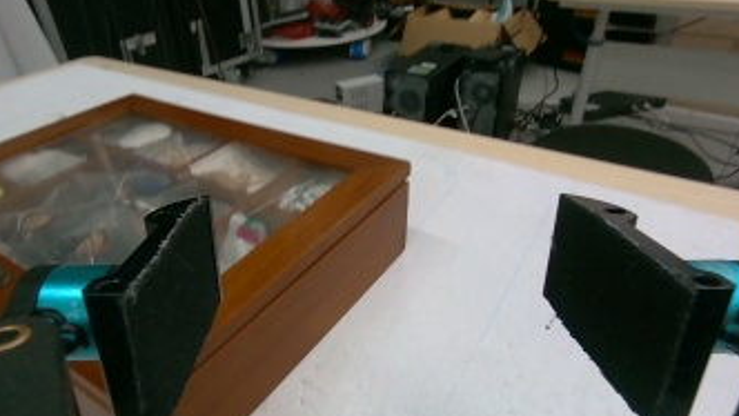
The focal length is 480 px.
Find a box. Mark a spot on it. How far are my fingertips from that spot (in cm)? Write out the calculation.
Where the fingertips would meet: at (382, 290), depth ~ 11.2 cm
Box: at (448, 23), depth ~ 245.5 cm
Forward = object depth - fingertip depth = 245.5 - 11.2 = 234.3 cm
Right of the fingertips ~ 52.6 cm
Down from the fingertips ~ -118.9 cm
Straight-line distance = sqrt(forward**2 + right**2 + down**2) = sqrt(234.3**2 + 52.6**2 + (-118.9)**2) = 268.0 cm
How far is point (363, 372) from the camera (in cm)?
24.0
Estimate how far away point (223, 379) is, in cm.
19.6
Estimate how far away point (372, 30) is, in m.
2.955
